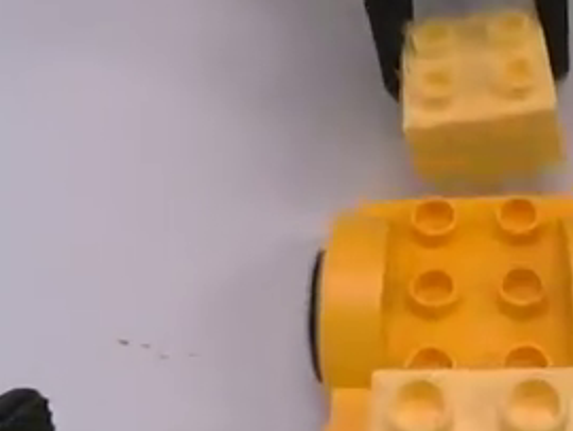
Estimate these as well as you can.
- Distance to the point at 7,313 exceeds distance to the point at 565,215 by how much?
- 5.0 centimetres
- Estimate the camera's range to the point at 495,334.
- 14.4 centimetres
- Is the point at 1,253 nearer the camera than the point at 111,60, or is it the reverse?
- the point at 1,253
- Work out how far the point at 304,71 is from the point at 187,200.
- 5.0 centimetres
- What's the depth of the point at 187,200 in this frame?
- 21.1 centimetres
